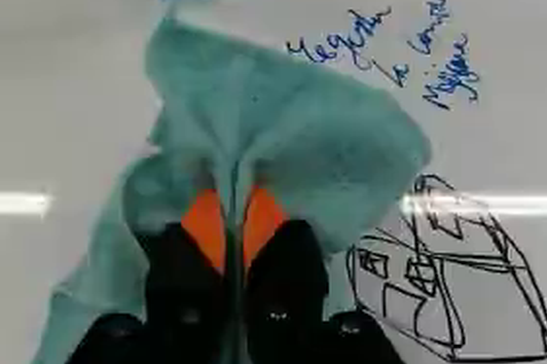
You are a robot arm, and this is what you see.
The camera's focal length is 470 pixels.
[request] Using clock directions with 12 straight ahead, is the black line drawing nearer 9 o'clock or 3 o'clock for someone behind the camera facing the same way?
[reply] 3 o'clock
[request] One statement says the black line drawing is right of the image centre; another says it is left. Which should be rejected, the first or the second?
[reply] the second
